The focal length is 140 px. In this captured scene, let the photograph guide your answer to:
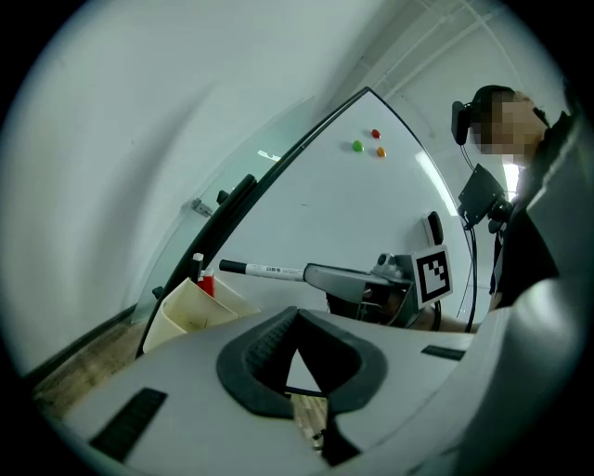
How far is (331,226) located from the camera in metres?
0.246

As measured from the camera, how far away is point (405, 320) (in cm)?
12.5

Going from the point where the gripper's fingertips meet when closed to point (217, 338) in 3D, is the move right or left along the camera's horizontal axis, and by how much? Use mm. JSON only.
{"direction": "left", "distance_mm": 48}

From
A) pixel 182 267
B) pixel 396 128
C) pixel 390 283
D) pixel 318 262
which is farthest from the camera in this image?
pixel 396 128

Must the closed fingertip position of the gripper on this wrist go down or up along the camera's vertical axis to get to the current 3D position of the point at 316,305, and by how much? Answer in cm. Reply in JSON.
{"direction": "down", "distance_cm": 6.6}

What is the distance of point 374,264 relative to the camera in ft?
0.891

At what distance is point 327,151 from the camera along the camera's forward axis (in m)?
0.251

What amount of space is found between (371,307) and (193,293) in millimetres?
213

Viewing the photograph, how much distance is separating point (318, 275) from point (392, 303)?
0.315 ft

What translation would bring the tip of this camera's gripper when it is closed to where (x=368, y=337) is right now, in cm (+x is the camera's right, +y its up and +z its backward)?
(2.8, 0.3, 5.2)

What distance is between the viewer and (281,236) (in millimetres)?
222

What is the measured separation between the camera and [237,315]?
155mm

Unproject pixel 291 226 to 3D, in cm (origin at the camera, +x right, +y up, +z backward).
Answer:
(-0.9, 2.0, -22.7)

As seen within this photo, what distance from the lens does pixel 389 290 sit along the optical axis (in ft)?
0.461

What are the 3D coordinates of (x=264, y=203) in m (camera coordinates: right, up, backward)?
(-0.053, 0.056, -0.216)

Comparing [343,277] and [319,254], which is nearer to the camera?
[343,277]

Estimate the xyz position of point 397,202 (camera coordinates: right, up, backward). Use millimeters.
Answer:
(250, 90, -300)

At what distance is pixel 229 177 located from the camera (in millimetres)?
776

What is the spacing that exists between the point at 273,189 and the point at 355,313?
217mm

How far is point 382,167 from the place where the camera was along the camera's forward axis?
0.958ft

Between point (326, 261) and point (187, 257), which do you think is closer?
point (187, 257)

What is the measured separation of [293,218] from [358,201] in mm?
142

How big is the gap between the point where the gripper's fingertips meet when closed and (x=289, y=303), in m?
0.127

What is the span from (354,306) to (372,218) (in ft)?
0.637

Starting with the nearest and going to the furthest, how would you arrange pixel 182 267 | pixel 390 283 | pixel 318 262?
pixel 390 283 < pixel 182 267 < pixel 318 262

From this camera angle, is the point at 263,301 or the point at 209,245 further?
the point at 263,301

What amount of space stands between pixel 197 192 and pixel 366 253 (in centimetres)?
87.5
